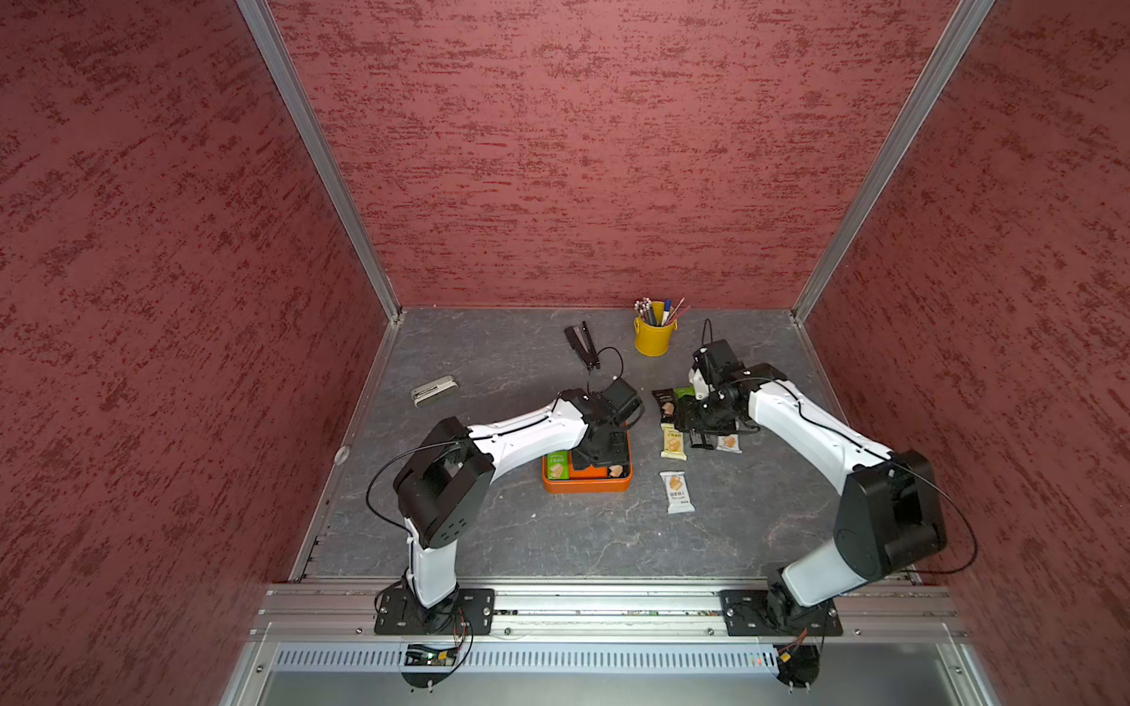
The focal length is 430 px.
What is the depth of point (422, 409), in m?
1.02
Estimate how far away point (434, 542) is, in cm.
47.9
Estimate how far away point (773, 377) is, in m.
0.63
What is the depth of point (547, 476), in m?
0.88
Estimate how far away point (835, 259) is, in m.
1.11
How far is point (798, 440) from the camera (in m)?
0.55
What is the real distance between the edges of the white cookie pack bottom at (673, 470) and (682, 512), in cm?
8.4
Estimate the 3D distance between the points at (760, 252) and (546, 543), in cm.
88.1
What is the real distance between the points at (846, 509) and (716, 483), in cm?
45.4
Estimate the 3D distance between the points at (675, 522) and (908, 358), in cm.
58.2
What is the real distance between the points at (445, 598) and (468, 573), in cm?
16.2
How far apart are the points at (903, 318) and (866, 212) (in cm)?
28.0
